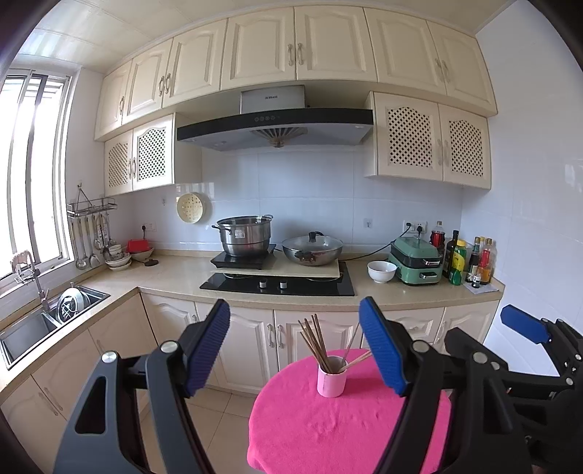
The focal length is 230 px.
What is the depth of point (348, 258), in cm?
143.5
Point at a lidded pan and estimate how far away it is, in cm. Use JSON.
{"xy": [313, 249], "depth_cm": 111.0}
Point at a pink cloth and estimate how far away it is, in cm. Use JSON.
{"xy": [327, 430], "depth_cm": 41.9}
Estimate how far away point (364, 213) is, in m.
1.36
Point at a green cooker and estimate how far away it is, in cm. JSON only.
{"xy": [417, 263], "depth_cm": 96.8}
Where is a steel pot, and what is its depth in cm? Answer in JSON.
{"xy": [246, 237], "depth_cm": 110.3}
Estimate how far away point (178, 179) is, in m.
1.18
